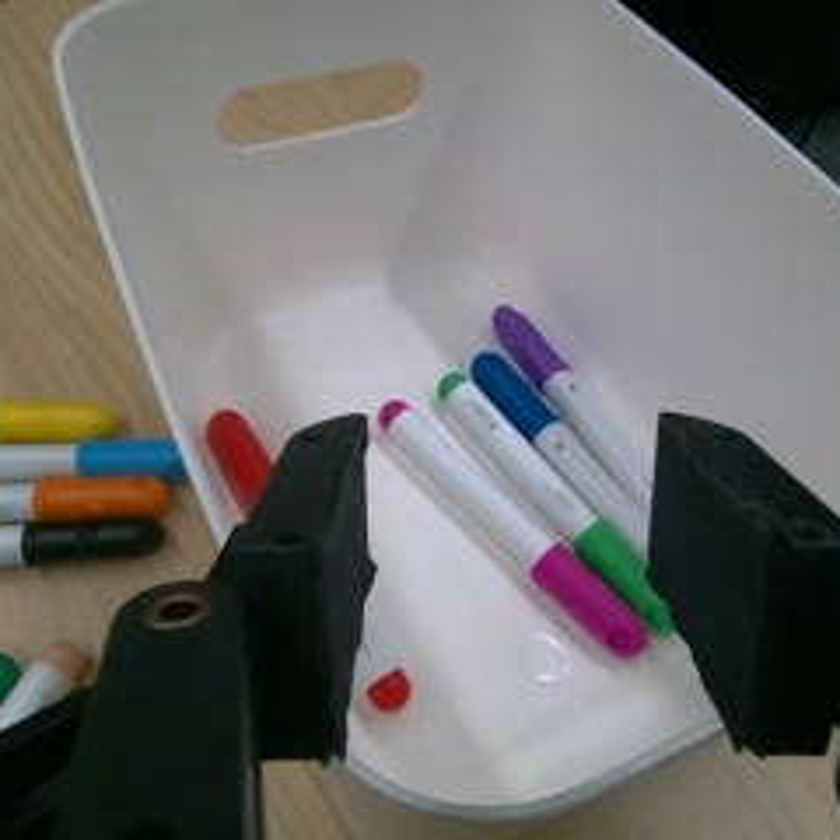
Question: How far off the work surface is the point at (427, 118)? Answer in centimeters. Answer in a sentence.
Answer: It's 8.7 cm up.

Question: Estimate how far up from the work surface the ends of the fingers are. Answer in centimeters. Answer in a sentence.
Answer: The tips are 17.8 cm up.

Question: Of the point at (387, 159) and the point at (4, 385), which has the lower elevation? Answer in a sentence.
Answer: It's the point at (4, 385).

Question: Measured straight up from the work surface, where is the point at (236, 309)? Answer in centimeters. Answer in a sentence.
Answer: Its height is 1.8 cm.

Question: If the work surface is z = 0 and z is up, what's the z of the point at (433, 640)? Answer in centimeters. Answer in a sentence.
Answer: It's 0.0 cm up.

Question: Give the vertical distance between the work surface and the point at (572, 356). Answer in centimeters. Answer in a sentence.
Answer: Its height is 1.6 cm.

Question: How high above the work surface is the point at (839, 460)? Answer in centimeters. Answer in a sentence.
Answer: Its height is 8.5 cm.

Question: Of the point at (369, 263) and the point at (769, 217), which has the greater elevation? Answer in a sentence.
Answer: The point at (769, 217) is higher.

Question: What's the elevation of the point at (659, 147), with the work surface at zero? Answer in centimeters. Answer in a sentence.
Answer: It's 12.1 cm up.

